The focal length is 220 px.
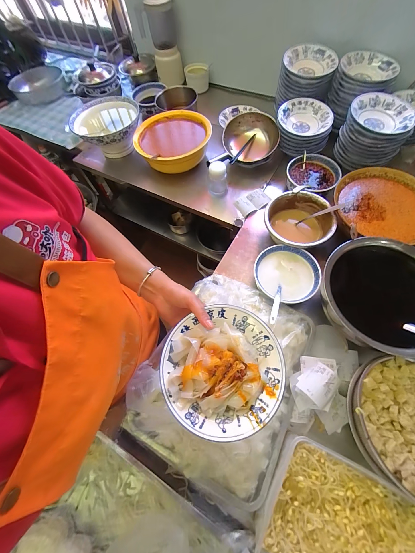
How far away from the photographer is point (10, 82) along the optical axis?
1.196 meters

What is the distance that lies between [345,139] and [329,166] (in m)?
0.105

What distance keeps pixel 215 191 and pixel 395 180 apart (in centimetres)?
59.3

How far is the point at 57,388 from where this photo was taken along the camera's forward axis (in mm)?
203

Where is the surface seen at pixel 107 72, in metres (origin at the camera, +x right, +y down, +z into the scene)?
(-0.467, -0.951, 1.032)

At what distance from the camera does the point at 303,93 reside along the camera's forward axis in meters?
0.884

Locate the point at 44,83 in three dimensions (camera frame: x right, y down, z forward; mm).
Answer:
(-908, -1075, 1240)

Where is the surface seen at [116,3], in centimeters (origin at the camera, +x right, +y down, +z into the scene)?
(-46.7, -139.3, 112.6)

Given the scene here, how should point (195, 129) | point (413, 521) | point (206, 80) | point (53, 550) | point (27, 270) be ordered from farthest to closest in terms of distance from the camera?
point (206, 80) → point (195, 129) → point (53, 550) → point (413, 521) → point (27, 270)

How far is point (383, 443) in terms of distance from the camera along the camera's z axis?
43.2 centimetres

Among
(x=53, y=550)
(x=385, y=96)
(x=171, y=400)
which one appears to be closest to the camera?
(x=171, y=400)

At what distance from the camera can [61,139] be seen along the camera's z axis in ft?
3.491

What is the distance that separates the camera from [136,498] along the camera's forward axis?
50.8 cm

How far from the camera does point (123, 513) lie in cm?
49.6

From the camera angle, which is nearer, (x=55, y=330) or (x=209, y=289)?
(x=55, y=330)

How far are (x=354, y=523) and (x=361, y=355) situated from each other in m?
0.328

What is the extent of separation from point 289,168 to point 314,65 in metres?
0.421

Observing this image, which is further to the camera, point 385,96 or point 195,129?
point 195,129

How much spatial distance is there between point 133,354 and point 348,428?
53.8cm

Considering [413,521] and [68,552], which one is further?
[68,552]

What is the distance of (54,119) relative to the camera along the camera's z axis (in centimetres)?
114.9

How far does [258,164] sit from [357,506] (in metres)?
0.977

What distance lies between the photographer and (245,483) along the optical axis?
460mm
